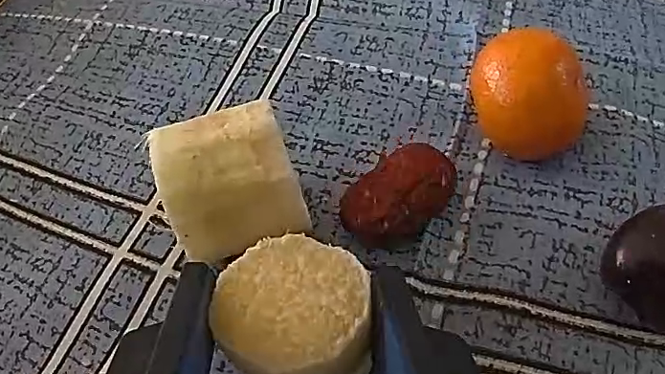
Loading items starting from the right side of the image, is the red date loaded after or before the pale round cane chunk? before
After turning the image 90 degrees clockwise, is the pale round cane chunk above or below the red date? above
